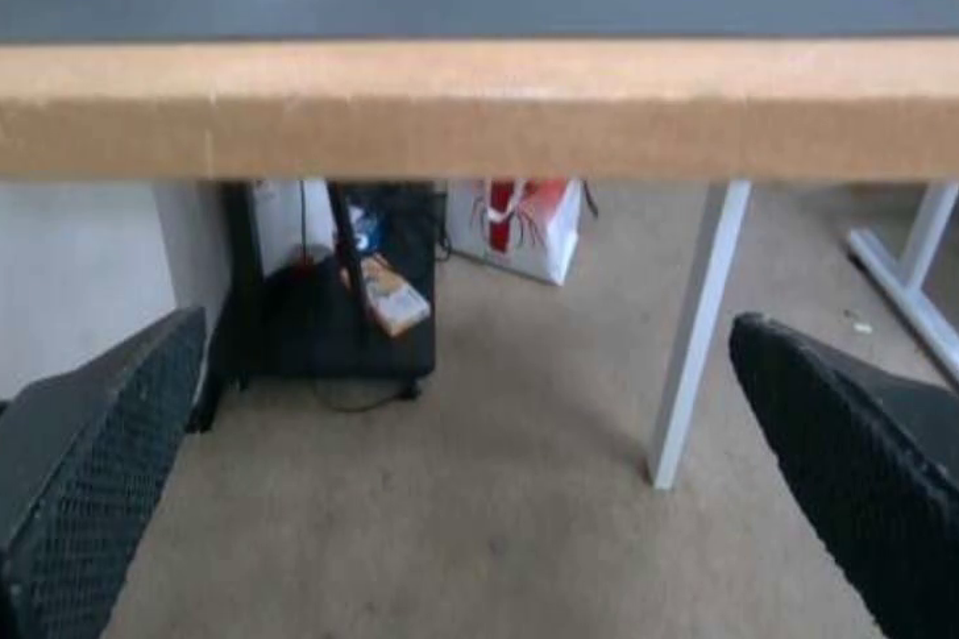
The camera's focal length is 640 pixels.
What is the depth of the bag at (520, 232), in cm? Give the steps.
Actual size ≈ 30.0 cm
Edge pixels: (448, 232), (577, 232)
Size in the image = 577 − 448 = 129 px
Depth = focal length × actual size / size in the image = 640 × 30.0 / 129 = 148.8 cm
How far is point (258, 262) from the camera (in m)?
1.163
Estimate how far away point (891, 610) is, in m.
0.084
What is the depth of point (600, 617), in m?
0.909
